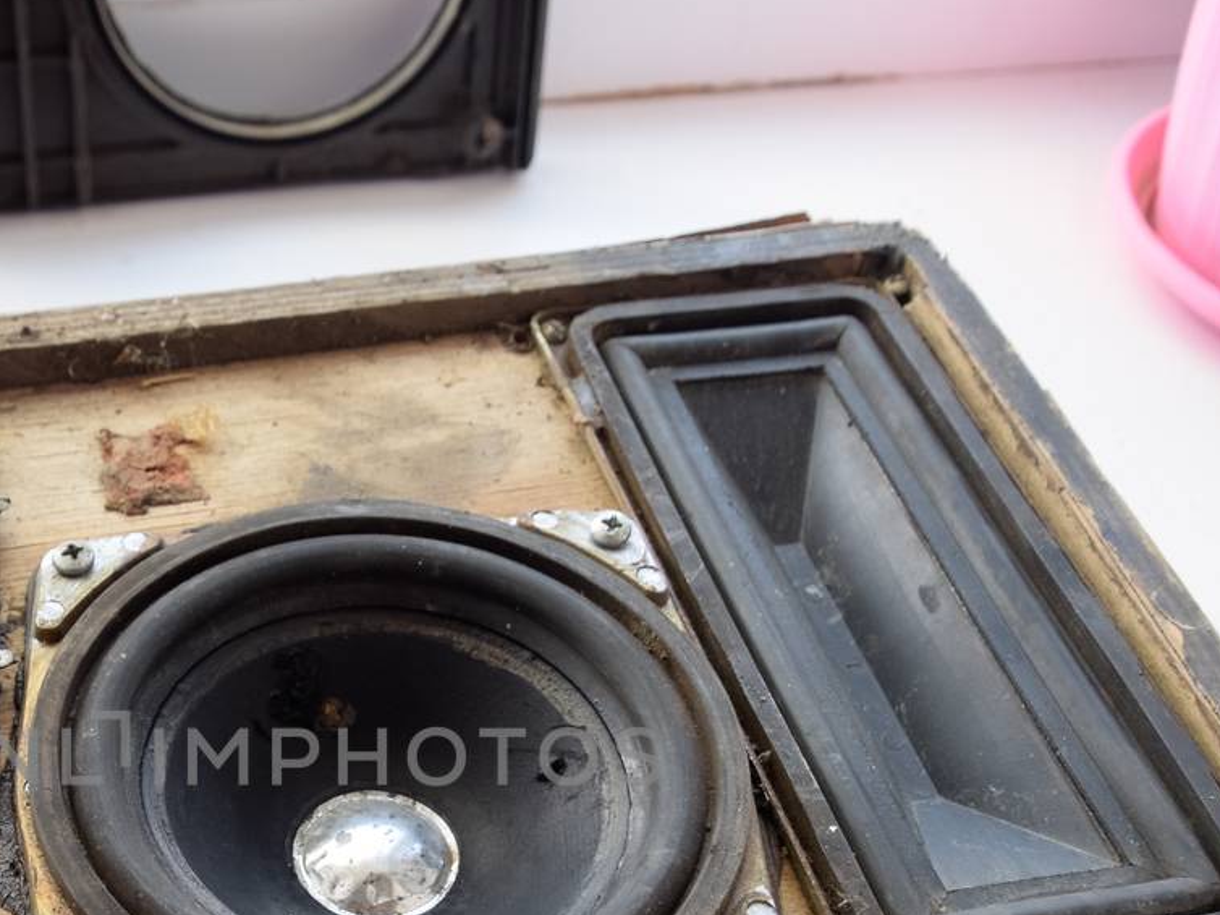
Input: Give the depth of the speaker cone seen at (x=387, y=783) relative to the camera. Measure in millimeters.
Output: 515 millimeters.
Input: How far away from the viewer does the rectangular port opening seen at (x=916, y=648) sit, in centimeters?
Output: 49.9 centimeters.
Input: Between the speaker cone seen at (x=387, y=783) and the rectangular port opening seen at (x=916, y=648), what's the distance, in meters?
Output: 0.097 meters.
